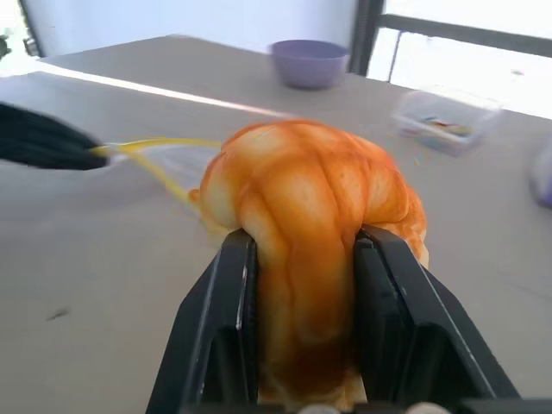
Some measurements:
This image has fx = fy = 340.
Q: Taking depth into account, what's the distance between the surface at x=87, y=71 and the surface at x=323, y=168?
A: Approximately 64.0 centimeters.
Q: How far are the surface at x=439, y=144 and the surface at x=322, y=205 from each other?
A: Approximately 38.8 centimeters.
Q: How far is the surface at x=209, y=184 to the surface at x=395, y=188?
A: Approximately 5.2 centimeters.
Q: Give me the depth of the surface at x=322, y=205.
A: Approximately 7.3 centimeters.
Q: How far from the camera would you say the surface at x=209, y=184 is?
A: Approximately 9.5 centimeters.
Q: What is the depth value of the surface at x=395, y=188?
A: Approximately 9.3 centimeters.
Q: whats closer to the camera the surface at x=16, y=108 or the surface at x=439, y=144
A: The surface at x=16, y=108.
